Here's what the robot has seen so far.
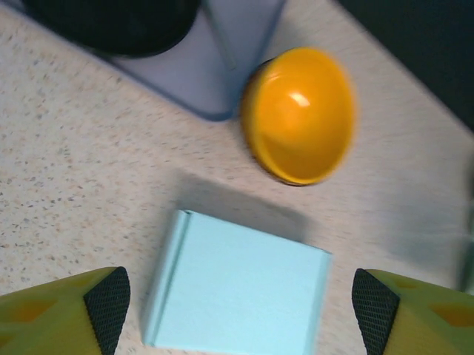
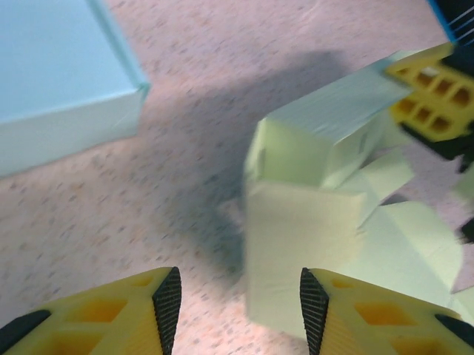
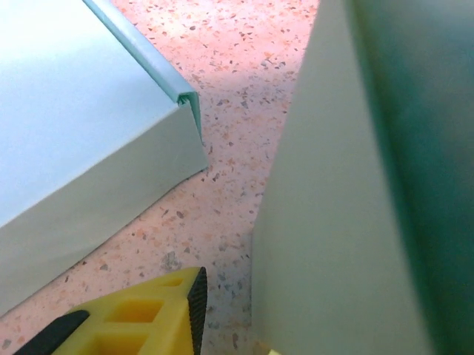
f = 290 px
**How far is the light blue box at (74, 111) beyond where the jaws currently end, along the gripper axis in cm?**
1.9

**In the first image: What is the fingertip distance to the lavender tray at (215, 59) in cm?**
24.9

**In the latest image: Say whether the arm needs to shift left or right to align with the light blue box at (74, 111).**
left

